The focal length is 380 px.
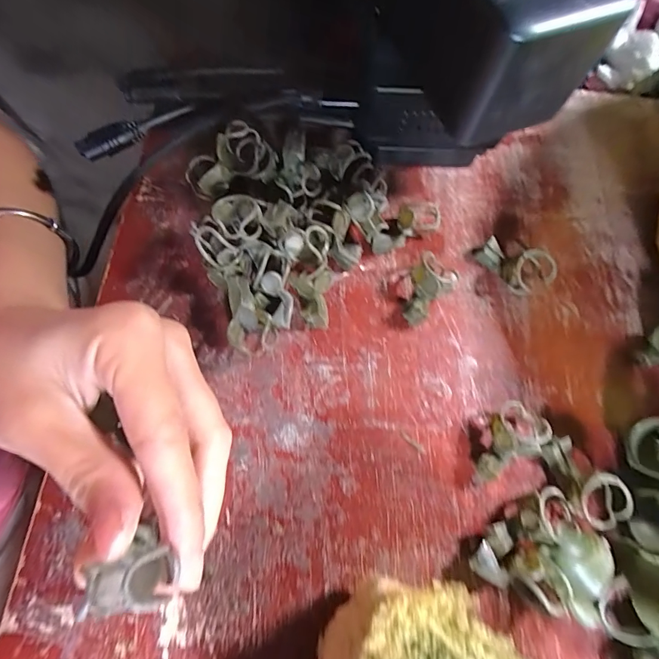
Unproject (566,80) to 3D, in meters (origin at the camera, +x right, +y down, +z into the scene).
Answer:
(0.089, -0.093, 0.141)

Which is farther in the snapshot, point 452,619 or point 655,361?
point 655,361

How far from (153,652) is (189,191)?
0.213m

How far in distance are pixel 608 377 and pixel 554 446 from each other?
0.052 m

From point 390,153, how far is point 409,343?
10.8 centimetres

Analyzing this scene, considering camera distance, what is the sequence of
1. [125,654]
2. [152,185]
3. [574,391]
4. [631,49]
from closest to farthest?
1. [125,654]
2. [574,391]
3. [152,185]
4. [631,49]

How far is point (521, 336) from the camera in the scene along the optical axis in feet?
0.630

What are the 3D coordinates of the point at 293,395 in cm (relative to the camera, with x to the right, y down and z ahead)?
(-1.7, 3.1, 17.8)

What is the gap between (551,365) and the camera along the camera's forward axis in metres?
0.187

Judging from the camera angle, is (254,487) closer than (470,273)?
Yes

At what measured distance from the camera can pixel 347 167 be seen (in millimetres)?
192

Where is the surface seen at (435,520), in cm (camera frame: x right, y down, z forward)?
(4.7, 8.4, 16.6)

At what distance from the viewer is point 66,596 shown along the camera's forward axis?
15.2cm

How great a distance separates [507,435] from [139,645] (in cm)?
17.1

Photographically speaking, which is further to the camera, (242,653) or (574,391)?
(574,391)

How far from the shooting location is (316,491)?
6.57 inches

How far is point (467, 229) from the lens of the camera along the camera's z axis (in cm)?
21.0

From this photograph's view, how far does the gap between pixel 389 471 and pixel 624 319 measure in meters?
0.147

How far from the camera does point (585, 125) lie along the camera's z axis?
23.0cm

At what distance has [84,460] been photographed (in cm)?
11.2

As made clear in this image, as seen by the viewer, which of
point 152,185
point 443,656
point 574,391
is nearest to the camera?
point 443,656

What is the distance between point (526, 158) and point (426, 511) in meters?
0.203

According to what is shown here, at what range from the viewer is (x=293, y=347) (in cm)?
18.6
